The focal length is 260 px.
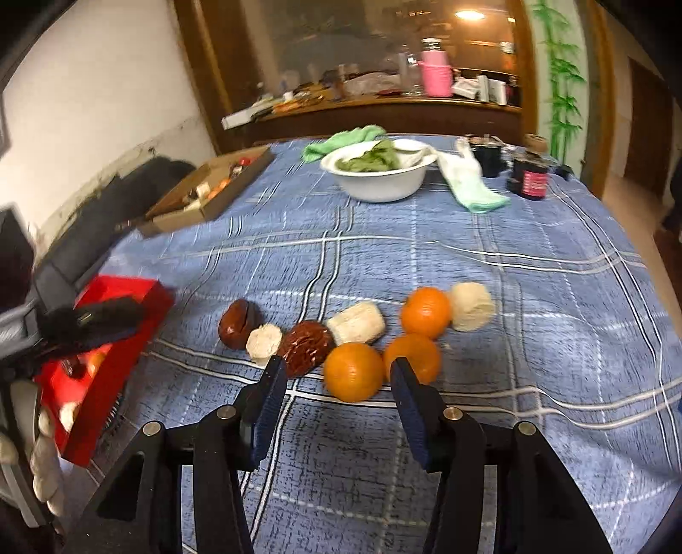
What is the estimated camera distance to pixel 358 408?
148 mm

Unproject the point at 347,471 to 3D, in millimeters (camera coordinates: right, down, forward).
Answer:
(6, 99, 122)

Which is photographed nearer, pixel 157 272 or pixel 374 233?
pixel 374 233

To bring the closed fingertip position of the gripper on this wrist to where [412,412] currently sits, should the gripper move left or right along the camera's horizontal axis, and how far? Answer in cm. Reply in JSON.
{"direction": "right", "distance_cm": 2.5}

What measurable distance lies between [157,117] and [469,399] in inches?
71.03

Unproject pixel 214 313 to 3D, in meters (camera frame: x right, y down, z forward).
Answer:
(-0.117, 0.018, 0.230)

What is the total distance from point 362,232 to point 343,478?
22.5cm

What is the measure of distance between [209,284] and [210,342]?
0.273 feet

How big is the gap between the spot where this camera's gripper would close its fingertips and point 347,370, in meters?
0.009

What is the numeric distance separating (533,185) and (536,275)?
16.9 cm

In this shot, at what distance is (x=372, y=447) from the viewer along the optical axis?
12.9 cm

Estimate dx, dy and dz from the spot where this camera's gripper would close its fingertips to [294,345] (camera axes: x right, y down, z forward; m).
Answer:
(-0.029, -0.003, 0.037)

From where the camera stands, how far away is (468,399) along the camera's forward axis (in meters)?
0.134

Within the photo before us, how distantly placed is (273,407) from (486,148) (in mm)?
405

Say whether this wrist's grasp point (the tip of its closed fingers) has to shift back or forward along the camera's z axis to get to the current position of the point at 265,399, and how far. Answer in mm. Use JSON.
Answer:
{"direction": "back", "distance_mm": 44}

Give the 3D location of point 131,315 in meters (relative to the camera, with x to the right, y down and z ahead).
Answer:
(-0.120, 0.012, 0.118)

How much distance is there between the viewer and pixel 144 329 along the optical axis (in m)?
0.223

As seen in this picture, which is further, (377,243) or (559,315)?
(377,243)

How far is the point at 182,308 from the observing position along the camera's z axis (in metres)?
0.246

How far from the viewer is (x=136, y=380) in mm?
191

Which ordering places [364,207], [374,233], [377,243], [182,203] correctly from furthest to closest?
[182,203]
[364,207]
[374,233]
[377,243]

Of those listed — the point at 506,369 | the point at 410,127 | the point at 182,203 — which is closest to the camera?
the point at 506,369

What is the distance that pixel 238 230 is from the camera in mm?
336

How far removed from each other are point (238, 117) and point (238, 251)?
0.969 meters

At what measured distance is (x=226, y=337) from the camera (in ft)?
0.605

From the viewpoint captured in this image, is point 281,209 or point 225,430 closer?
point 225,430

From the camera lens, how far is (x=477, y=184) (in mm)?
281
